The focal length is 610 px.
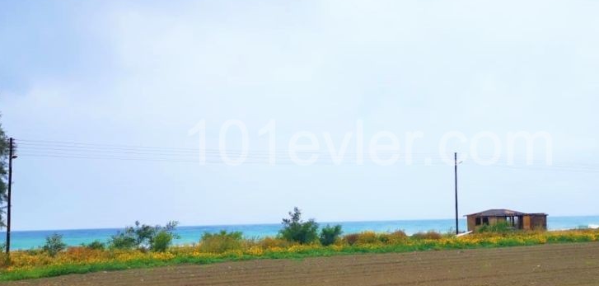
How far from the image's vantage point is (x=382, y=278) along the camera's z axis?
16.6m

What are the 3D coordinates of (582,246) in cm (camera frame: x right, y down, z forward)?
(1469, 536, 3042)

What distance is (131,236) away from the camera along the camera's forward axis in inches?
1357

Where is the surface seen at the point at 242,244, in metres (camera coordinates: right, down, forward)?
(-2.94, 5.38, 32.92)

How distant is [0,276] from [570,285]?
1741 centimetres

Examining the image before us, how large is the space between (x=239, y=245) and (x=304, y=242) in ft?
15.0

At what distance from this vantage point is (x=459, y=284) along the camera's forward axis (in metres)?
14.6

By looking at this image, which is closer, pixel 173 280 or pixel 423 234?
pixel 173 280

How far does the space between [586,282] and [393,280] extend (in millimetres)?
4853

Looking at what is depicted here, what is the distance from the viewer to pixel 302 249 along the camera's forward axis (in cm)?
3120

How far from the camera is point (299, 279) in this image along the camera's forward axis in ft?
56.3

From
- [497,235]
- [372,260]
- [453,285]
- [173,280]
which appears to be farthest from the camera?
[497,235]

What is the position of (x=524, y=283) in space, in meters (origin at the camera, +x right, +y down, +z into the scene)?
(5.57, 3.48, 14.66)

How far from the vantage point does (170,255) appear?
2799 cm

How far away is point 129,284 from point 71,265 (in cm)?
683

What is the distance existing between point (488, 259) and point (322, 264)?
626 cm

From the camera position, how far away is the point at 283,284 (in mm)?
16017

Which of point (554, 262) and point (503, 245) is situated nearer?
point (554, 262)

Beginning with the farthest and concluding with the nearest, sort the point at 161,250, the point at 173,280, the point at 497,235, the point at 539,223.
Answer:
the point at 539,223 > the point at 497,235 > the point at 161,250 > the point at 173,280

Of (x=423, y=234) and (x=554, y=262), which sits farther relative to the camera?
(x=423, y=234)

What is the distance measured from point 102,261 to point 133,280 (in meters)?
7.71

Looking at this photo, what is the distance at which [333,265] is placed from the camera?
21.8 metres

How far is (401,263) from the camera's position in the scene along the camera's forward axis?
21.8m
